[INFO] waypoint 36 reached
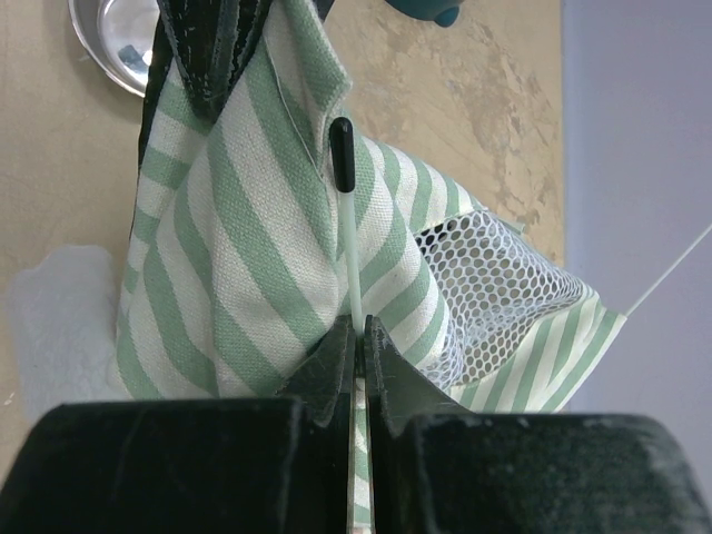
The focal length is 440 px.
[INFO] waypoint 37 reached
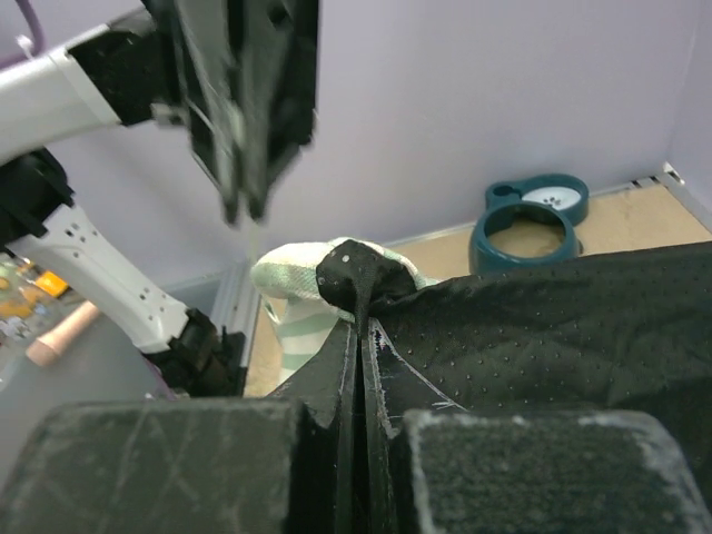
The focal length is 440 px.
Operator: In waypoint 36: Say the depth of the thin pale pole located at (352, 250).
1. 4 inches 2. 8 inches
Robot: 1. 4 inches
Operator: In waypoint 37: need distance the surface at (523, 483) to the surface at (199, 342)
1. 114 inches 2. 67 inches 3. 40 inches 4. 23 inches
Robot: 4. 23 inches
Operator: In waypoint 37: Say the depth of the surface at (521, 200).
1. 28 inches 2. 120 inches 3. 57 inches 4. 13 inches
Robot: 1. 28 inches
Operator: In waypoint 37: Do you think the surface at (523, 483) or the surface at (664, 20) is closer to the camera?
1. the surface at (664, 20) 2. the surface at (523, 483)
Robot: 2. the surface at (523, 483)
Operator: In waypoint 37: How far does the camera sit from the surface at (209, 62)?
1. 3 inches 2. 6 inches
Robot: 2. 6 inches
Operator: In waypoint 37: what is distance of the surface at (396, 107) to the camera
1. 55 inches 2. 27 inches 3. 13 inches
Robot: 2. 27 inches
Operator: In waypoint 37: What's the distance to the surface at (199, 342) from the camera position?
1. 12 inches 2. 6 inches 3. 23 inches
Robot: 3. 23 inches
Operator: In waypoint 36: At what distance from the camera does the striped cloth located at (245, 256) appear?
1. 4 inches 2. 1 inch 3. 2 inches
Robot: 1. 4 inches
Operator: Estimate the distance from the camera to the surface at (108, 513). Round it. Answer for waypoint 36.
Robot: 1 inch
